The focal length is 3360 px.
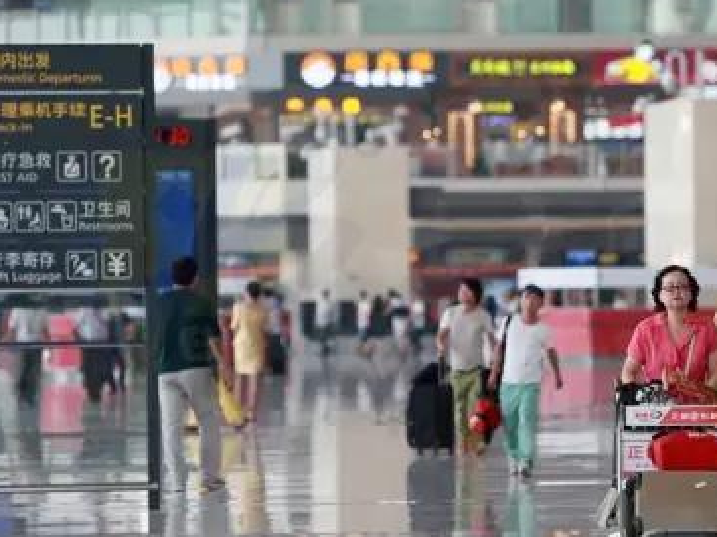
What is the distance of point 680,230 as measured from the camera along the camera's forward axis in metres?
54.4

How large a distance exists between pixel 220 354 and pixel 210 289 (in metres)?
6.86

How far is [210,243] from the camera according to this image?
106 feet

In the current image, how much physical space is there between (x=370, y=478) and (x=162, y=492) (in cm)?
245

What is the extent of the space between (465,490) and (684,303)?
8189 mm

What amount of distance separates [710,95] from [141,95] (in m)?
38.1

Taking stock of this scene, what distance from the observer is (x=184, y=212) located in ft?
106

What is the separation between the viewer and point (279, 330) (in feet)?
229

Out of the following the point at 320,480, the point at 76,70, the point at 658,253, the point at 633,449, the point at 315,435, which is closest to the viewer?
the point at 633,449

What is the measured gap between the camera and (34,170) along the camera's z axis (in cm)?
2153

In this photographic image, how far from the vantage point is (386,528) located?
800 inches

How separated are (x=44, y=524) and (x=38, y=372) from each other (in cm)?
1604

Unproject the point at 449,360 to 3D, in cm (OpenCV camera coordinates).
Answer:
(77, 78, 2855)

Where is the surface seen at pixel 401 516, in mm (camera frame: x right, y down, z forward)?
(278, 1587, 21478)

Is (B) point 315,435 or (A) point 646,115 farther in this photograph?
(A) point 646,115

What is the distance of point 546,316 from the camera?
212 ft

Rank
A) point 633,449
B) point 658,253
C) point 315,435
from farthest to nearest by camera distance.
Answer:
point 658,253
point 315,435
point 633,449

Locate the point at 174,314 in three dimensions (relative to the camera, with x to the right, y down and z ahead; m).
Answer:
(-1.31, 0.33, 23.88)

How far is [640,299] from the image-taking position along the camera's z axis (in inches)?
2571

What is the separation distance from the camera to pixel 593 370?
191ft

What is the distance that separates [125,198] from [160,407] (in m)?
3.28

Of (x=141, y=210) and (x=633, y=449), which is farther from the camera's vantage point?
(x=141, y=210)
